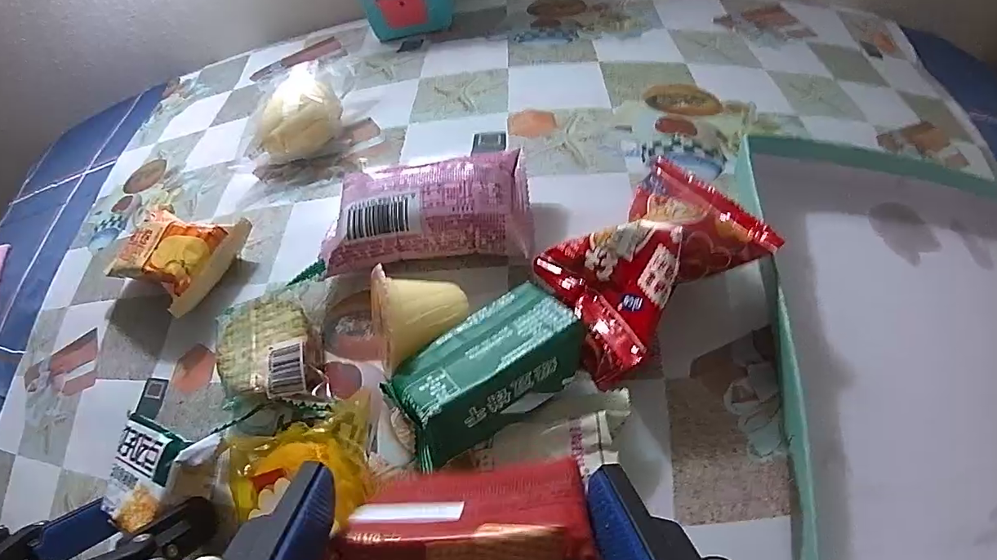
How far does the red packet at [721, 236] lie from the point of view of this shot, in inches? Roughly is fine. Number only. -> 7
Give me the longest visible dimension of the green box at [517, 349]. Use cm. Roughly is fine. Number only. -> 7
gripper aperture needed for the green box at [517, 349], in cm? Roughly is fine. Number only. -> 4
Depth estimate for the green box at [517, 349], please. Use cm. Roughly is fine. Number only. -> 18
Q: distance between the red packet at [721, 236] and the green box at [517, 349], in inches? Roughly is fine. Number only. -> 4
